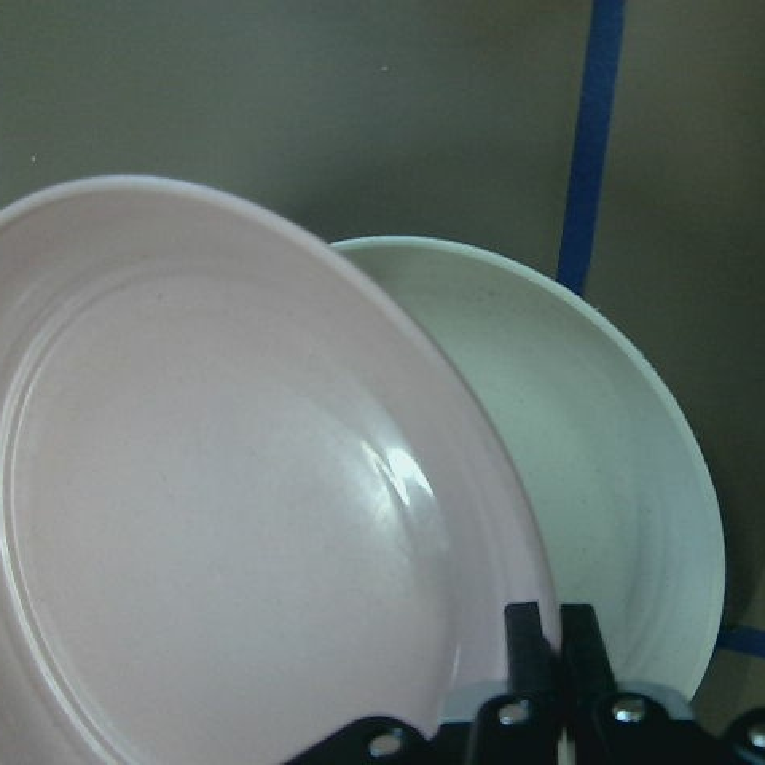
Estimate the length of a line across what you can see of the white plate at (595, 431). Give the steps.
Real size ~ 14.0 cm
Edge pixels: (452, 243), (712, 648)
Size in the image = sqrt((712 - 452)**2 + (648 - 243)**2) = 481 px
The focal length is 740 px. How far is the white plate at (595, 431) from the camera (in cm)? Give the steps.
Depth = focal length * real size / size in the image = 740 * 14.0 / 481 = 21.5 cm
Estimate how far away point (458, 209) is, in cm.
24.1
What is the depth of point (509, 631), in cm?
14.5
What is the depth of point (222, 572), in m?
0.211
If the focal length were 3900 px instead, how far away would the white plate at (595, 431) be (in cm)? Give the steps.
Depth = focal length * real size / size in the image = 3900 * 14.0 / 481 = 113.5 cm
